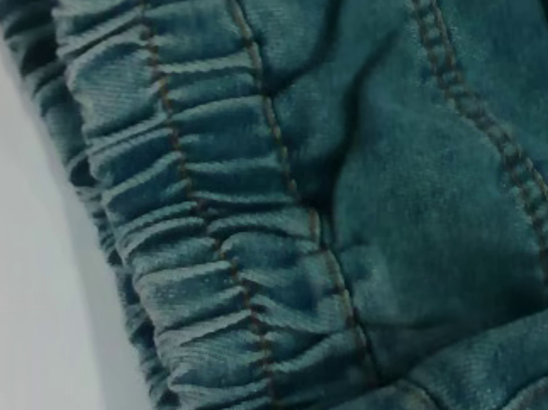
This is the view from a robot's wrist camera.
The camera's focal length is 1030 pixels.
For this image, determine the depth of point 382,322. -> 21.1 cm.
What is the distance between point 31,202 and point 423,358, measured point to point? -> 8.6 cm.
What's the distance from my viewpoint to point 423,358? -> 21.3 cm.
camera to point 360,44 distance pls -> 23.8 cm.
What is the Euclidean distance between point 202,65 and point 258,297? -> 5.0 cm.
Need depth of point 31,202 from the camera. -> 21.5 cm.
